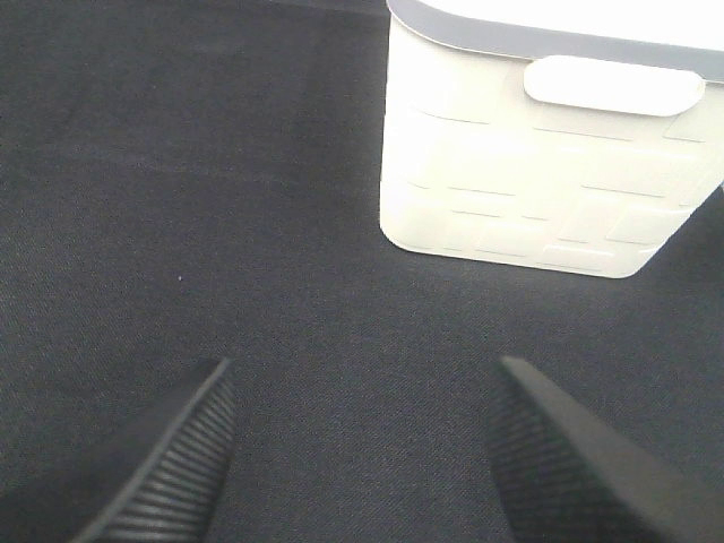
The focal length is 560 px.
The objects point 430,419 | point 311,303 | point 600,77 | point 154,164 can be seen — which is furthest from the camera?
point 154,164

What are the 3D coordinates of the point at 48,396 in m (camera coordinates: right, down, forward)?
(-0.199, 0.092, 0.363)

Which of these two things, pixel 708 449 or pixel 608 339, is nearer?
pixel 708 449

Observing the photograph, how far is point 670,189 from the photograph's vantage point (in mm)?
365

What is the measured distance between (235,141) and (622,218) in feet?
1.090

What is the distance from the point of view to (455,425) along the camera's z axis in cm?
37.2

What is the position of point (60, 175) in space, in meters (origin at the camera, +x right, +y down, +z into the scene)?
(-0.253, -0.064, 0.479)

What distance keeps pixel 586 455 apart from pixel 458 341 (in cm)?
33.3

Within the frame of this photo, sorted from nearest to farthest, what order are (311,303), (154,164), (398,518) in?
(398,518), (311,303), (154,164)

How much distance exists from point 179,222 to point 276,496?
230 mm

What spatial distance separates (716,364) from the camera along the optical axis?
41.6 centimetres

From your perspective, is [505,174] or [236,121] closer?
[505,174]

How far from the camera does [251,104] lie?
557 millimetres

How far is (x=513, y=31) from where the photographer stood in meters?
0.288

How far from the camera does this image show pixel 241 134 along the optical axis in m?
0.530

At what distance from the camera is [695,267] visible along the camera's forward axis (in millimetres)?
473

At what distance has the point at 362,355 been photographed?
398 mm

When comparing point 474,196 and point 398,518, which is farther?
point 474,196

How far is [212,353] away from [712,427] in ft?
1.124

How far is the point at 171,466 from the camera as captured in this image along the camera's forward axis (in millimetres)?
84

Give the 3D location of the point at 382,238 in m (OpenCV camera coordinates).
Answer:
(0.017, -0.011, 0.466)

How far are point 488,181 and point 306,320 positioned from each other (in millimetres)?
162

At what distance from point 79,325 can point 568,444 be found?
0.384m
